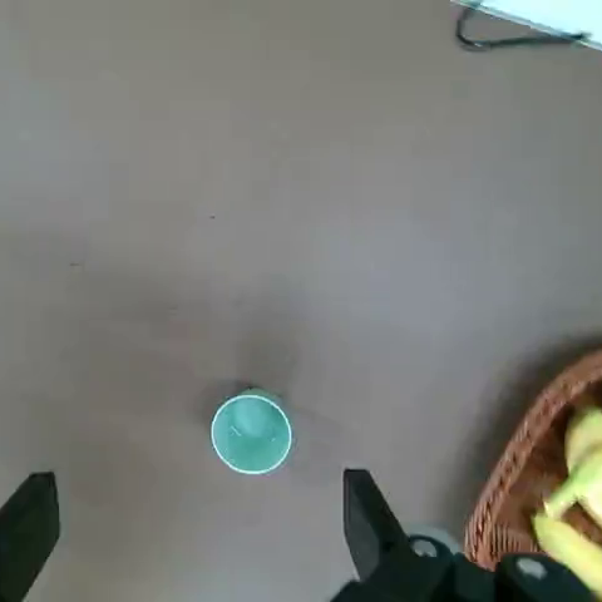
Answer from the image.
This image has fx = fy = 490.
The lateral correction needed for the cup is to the right.
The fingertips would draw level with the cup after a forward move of 35.9 centimeters.
